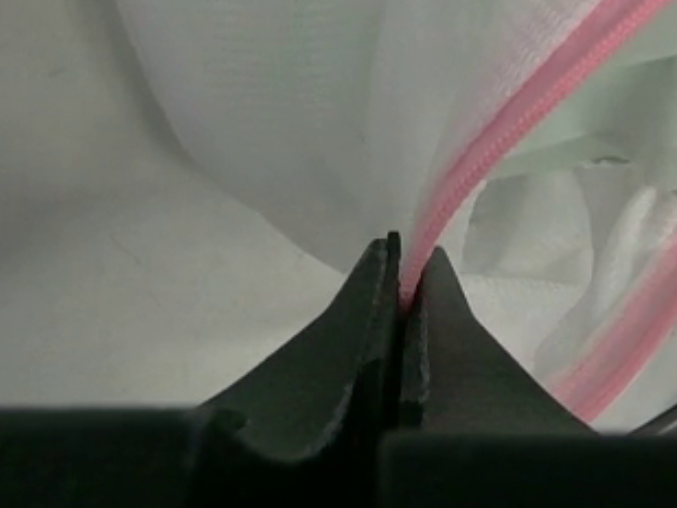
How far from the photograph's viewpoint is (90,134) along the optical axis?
0.195 meters

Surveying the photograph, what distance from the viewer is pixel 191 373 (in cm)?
24.1

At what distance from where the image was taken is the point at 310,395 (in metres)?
0.086

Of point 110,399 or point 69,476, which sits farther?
point 110,399

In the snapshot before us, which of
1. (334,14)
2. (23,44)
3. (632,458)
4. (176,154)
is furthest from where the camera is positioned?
(176,154)

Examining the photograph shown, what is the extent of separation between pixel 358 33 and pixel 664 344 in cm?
40.6

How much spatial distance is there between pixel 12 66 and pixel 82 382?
79mm

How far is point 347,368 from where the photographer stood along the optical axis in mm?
92

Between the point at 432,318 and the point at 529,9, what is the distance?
0.042 meters

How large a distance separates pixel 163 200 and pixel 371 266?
96mm

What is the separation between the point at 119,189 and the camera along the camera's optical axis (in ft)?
0.674

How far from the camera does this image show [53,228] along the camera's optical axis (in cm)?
19.8

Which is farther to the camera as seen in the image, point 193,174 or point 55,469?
point 193,174

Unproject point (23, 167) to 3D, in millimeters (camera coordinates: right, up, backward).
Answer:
(-65, 19, -187)

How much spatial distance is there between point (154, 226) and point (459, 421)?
152mm

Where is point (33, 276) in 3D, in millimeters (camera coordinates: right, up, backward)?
(-66, -4, -199)

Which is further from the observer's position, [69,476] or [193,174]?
[193,174]

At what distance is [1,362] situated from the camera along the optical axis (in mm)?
201

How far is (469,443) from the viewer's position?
34 millimetres

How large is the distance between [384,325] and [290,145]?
7.4 centimetres

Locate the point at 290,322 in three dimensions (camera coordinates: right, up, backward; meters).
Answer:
(-0.013, -0.020, -0.261)

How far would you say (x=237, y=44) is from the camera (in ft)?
0.533

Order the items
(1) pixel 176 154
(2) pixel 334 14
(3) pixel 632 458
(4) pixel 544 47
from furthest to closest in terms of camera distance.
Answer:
(1) pixel 176 154, (2) pixel 334 14, (4) pixel 544 47, (3) pixel 632 458
